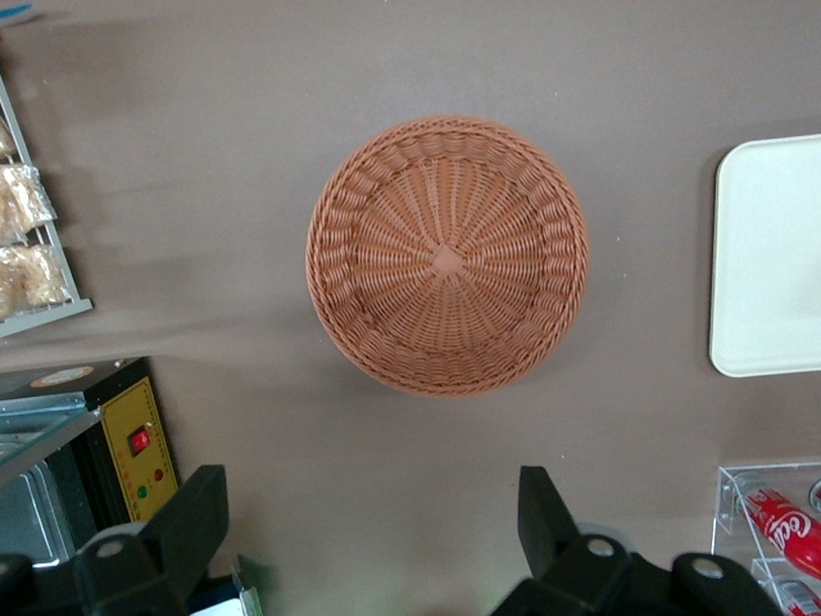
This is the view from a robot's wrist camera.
Q: For alignment with the basket at pixel (x=449, y=234), how much vertical motion in the tool frame does the gripper need? Measure in centimeters.
A: Move 7.5 cm up.
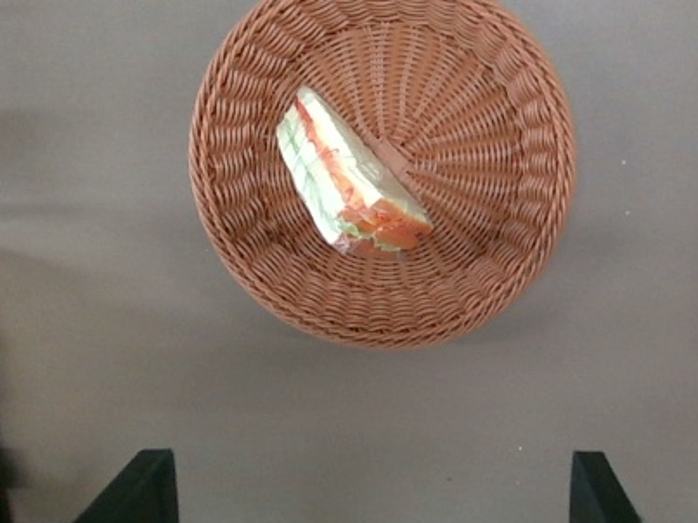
Q: For alignment with the basket at pixel (x=437, y=77), how much vertical motion in the tool frame does the gripper need? Measure in centimeters.
A: Move 12.3 cm up.
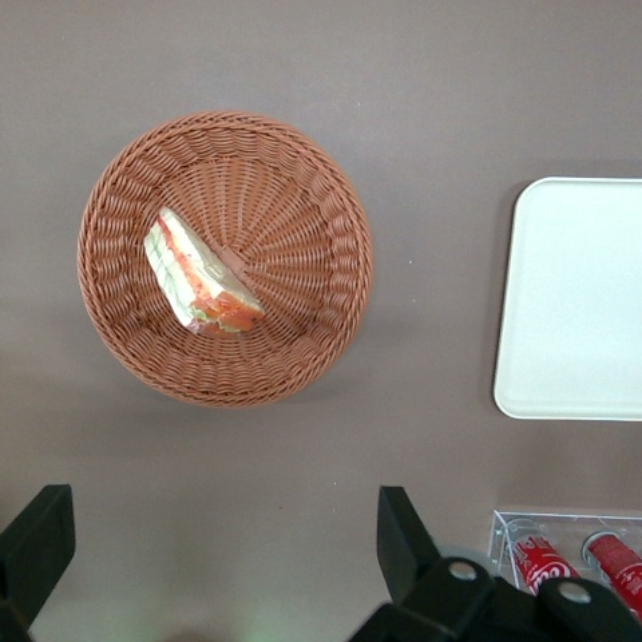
Q: For alignment with the basket at pixel (x=269, y=201), how much vertical motion in the tool frame does the gripper need? Measure in centimeters.
A: Move 12.0 cm up.
